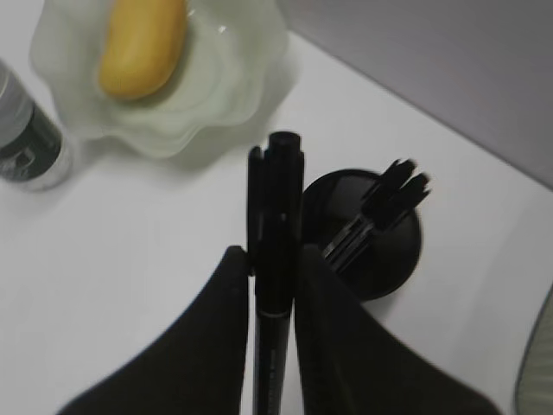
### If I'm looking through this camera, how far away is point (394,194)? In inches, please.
9.0

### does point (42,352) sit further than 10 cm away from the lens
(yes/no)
yes

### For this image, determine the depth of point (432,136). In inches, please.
15.2

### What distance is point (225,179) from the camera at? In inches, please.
14.2

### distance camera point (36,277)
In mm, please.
332

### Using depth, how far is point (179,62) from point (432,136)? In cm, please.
24.4

